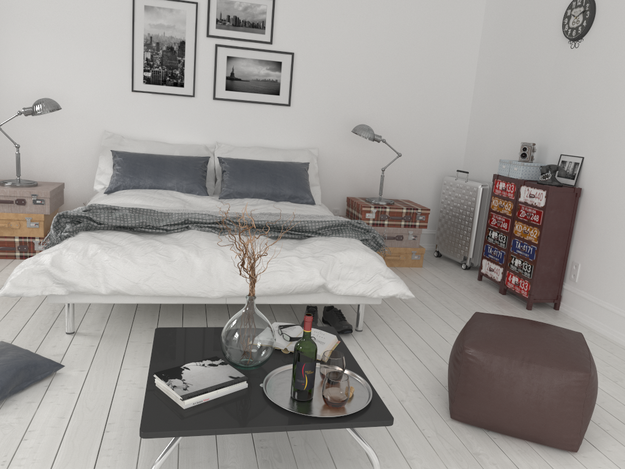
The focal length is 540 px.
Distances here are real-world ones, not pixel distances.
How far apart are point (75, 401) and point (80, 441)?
307mm

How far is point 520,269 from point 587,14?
1904mm

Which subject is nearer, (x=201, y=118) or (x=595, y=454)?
(x=595, y=454)

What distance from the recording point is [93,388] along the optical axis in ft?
8.02

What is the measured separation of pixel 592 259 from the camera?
12.5 ft

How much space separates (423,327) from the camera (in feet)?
11.6

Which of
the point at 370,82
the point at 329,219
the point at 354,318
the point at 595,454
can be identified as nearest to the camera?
the point at 595,454

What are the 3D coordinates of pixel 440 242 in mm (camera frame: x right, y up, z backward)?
(1274, -76, -5394)

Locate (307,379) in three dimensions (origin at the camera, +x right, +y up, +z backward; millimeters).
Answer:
(-18, -494, -1846)

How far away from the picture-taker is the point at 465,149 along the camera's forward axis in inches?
221

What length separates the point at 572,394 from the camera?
2.18 m

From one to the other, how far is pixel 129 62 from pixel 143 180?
1175 millimetres

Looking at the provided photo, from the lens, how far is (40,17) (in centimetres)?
453

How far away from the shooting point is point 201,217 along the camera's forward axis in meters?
3.45

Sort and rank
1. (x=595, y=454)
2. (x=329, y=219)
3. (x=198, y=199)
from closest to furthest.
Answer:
(x=595, y=454) < (x=329, y=219) < (x=198, y=199)

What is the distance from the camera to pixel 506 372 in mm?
2248

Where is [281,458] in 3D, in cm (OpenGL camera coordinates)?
(-12, -85, -205)

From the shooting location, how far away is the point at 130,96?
4814mm

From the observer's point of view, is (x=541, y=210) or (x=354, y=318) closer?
(x=354, y=318)

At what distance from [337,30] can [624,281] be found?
3.25m

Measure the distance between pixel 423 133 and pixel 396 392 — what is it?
3444 millimetres

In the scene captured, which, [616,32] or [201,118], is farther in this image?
[201,118]

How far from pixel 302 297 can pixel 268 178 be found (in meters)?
1.72
